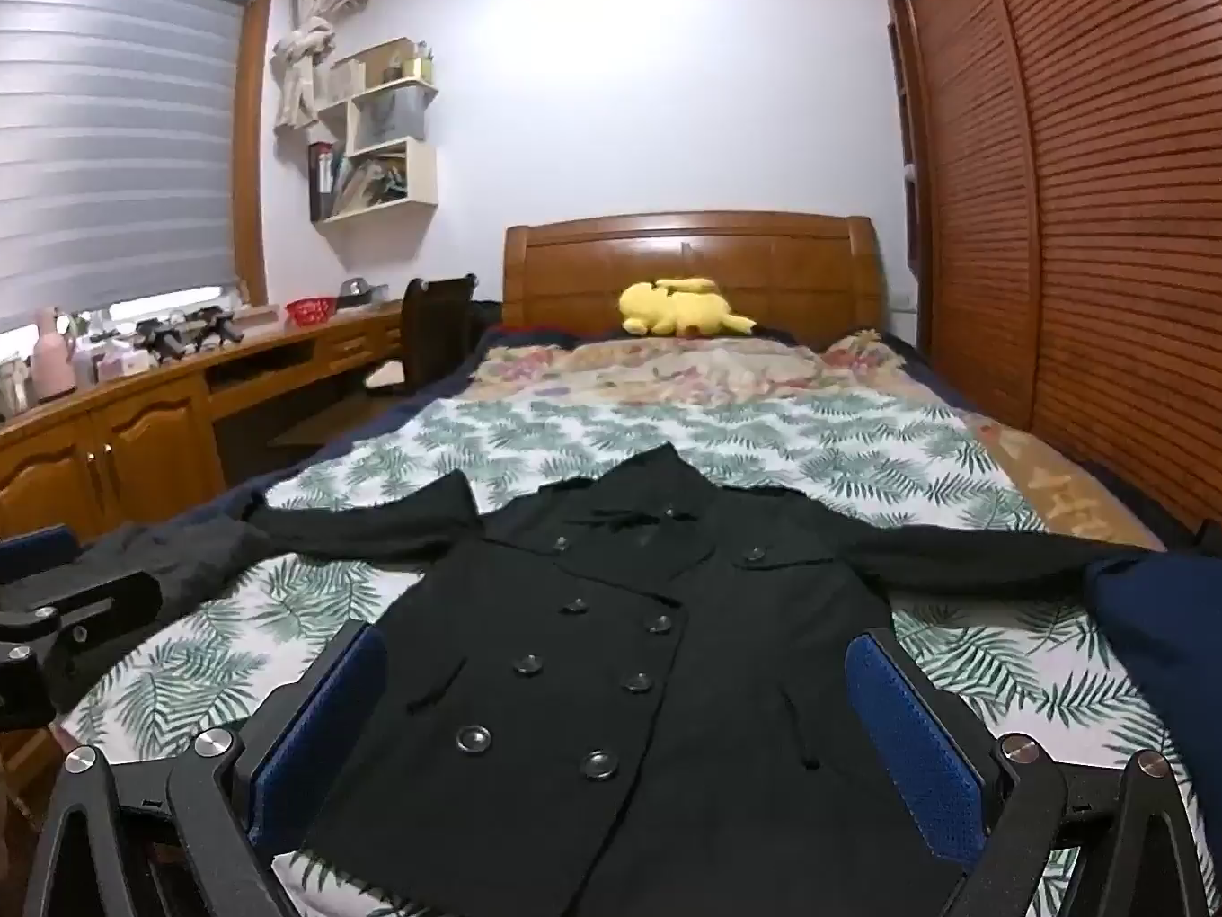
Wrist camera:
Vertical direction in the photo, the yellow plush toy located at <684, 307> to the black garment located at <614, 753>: down.
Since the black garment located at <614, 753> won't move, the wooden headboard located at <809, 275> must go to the left in the image to meet it.
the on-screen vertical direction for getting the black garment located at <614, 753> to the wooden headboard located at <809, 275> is up
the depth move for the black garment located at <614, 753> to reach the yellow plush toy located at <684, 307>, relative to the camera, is farther
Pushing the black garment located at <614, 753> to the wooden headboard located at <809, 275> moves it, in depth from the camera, farther
